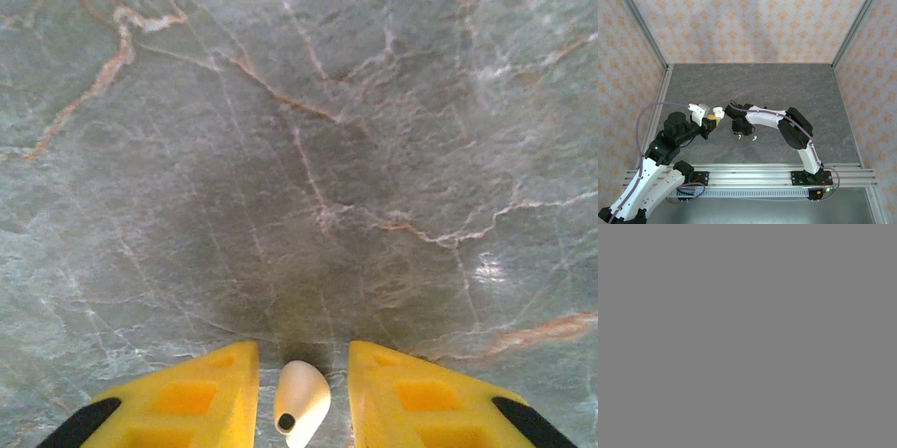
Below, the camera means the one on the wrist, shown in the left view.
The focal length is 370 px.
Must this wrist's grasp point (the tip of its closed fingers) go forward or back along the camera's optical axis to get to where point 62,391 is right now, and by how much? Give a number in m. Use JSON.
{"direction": "forward", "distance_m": 0.026}

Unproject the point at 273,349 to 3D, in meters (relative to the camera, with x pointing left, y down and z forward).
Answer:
(0.007, 0.034, 0.096)

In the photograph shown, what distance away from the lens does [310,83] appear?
0.222 ft

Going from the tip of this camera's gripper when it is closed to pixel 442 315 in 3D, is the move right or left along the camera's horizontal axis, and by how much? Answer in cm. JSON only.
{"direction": "right", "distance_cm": 3.1}

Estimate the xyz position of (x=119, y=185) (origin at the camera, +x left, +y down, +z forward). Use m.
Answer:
(0.042, -0.008, 0.083)

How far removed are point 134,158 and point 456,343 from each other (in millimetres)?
85

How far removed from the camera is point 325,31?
64mm

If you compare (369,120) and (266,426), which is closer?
(369,120)

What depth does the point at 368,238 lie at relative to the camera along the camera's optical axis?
0.257 feet

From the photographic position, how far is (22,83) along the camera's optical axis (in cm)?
7.7

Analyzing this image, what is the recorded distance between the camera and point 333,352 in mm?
92

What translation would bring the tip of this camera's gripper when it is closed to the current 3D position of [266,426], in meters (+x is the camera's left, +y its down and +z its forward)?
(0.011, 0.027, 0.015)

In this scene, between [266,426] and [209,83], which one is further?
[266,426]

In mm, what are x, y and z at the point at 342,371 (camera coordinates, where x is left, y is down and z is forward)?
(-10, 39, 95)

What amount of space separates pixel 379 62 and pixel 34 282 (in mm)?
106

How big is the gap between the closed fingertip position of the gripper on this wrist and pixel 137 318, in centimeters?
4.7

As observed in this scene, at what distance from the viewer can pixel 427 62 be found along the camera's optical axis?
0.063 metres

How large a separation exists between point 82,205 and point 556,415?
0.414ft

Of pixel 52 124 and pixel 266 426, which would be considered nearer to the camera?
pixel 52 124

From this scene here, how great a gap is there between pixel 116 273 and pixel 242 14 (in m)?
0.070

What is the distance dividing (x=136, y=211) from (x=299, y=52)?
0.052 metres

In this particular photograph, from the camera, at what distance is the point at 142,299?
0.316ft

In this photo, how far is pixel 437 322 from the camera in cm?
8.4

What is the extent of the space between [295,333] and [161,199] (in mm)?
46

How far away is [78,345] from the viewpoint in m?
0.108
